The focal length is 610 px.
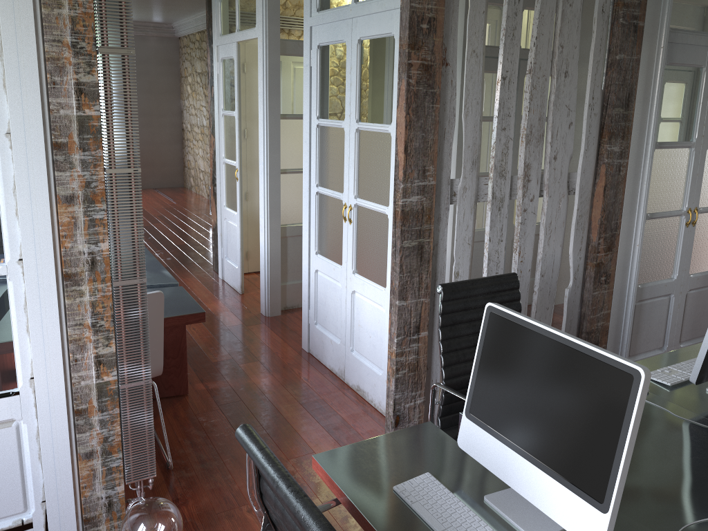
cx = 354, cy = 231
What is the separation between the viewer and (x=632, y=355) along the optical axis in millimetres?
3758

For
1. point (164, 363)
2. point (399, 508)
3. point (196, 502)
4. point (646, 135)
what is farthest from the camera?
point (164, 363)

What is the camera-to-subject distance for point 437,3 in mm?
2512

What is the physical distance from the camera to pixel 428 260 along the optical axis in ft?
9.02

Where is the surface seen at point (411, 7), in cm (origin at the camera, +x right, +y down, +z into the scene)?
(23, -90, 245)

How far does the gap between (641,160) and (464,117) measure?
124 cm

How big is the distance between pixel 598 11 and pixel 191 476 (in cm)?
298

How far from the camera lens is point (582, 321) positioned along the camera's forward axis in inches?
135

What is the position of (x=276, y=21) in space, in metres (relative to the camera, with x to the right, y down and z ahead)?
(-0.57, -1.55, 4.52)

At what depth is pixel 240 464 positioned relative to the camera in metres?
2.97

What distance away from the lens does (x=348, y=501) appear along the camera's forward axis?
1.59m

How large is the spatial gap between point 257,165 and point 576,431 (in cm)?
495

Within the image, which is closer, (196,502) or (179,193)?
(196,502)

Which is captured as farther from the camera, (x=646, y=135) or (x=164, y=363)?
(x=164, y=363)

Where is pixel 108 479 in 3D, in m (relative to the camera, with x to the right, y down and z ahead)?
(-0.93, 0.94, 2.31)

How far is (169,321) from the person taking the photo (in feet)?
10.1

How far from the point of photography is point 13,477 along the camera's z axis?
2177 millimetres

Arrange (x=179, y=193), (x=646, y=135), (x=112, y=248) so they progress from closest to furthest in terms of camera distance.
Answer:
(x=112, y=248) < (x=646, y=135) < (x=179, y=193)

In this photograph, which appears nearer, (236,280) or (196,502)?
(196,502)

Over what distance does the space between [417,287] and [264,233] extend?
2318mm

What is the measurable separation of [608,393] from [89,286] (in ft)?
5.57

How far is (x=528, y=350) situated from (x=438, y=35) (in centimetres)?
151

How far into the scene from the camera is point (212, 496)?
273 centimetres
